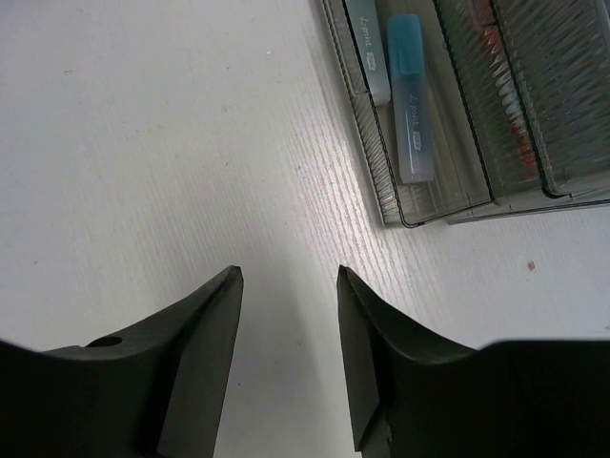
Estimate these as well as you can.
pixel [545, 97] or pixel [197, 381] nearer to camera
pixel [197, 381]
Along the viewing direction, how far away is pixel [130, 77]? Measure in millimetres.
approx. 278 mm
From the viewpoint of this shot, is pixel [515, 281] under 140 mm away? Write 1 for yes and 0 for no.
0
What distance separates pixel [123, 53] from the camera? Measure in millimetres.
approx. 279 mm
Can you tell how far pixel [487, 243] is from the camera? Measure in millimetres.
approx. 275 mm
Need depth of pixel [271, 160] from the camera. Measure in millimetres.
approx. 276 mm
